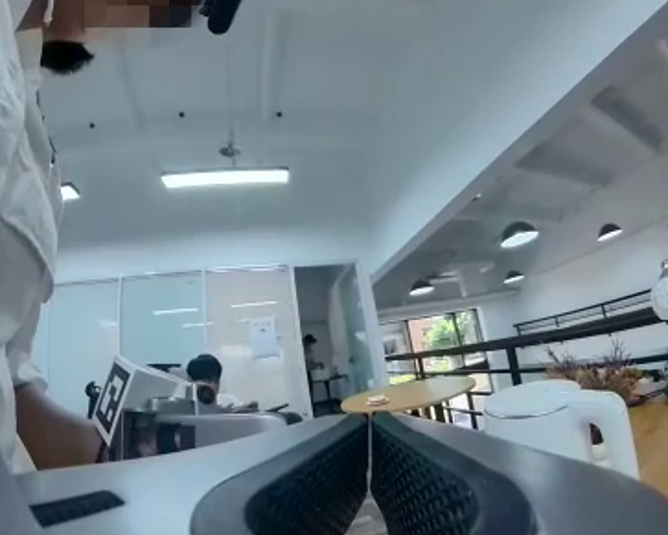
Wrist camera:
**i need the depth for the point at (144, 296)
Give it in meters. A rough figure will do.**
Approx. 3.5 meters.

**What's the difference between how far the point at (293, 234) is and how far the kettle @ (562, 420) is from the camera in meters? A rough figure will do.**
Approx. 3.8 meters.

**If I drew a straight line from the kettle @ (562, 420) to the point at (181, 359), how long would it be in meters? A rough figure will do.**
Approx. 3.9 meters.

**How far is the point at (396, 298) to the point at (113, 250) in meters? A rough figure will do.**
Approx. 5.6 meters.

